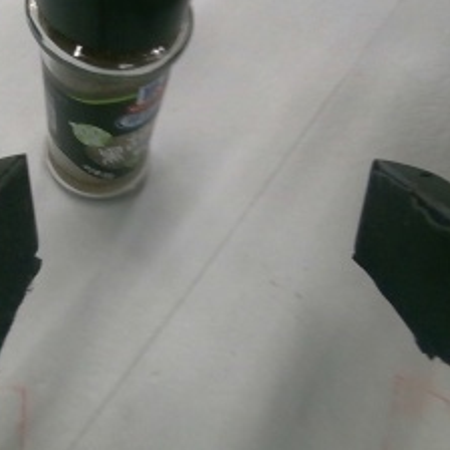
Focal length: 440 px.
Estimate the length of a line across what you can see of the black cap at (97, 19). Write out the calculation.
Actual size ≈ 3.2 cm
Edges: (45, 19), (183, 19)
Size in pixels = 183 - 45 = 138 px
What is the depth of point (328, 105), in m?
0.218
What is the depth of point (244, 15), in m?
0.231
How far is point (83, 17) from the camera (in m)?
0.093
